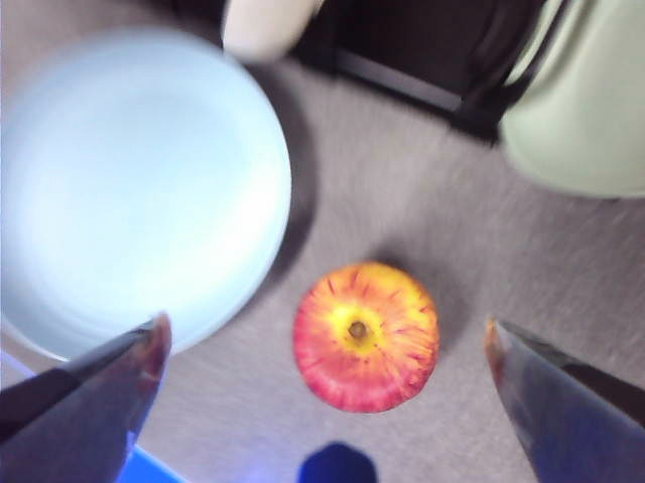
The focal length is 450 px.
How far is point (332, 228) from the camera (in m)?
0.268
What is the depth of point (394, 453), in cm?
24.6
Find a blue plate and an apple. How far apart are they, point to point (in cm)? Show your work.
Blue plate: at (146, 175), depth ≈ 27.9 cm
Apple: at (366, 331), depth ≈ 19.5 cm
Difference in the image plane ≈ 15.0 cm
Depth difference = 27.9 - 19.5 = 8.4 cm
Straight-line distance = √(difference in the image plane² + depth difference²) = √(15.0² + 8.4²) = 17.2 cm
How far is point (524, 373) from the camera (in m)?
0.093
